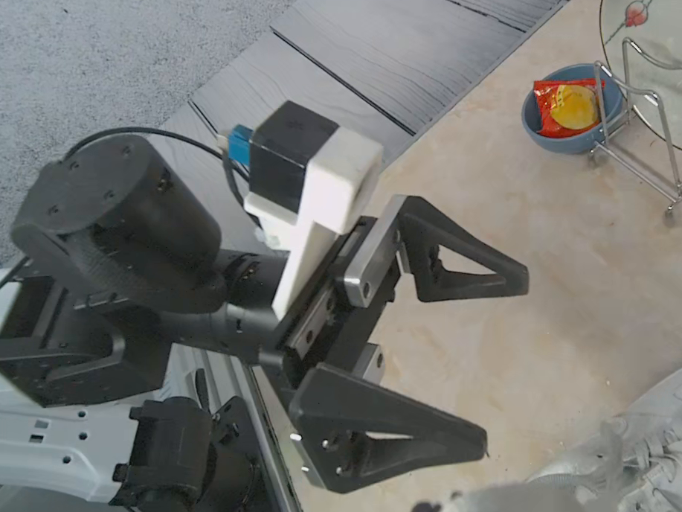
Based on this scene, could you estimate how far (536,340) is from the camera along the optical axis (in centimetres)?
46.2

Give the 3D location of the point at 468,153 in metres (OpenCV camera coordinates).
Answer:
(0.170, -0.125, 0.635)

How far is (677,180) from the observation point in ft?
1.441

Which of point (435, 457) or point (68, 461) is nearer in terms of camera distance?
point (435, 457)

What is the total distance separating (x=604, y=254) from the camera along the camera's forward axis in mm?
458

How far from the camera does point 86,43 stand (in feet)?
1.938

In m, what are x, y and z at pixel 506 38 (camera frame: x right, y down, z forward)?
(0.265, -0.323, 0.746)

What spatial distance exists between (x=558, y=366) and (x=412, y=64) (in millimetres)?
470

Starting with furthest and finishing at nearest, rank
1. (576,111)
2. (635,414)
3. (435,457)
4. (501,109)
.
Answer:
(501,109), (576,111), (635,414), (435,457)

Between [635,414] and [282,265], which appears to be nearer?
[282,265]

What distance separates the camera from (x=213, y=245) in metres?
0.271

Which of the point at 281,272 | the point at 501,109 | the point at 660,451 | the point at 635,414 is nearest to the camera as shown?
the point at 281,272

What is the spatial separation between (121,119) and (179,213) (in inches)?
17.79

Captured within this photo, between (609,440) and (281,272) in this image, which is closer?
(281,272)

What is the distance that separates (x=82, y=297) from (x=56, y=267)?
0.022 m

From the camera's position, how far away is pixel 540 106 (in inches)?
21.83

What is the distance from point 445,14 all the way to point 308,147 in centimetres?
59.9

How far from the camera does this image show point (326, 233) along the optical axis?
9.18 inches

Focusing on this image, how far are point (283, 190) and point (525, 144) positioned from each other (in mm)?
462

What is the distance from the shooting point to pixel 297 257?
22.7 cm

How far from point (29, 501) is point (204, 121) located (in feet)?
1.746

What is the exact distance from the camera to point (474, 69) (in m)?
0.756

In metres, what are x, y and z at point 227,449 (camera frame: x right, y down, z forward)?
(-0.107, 0.181, 0.554)
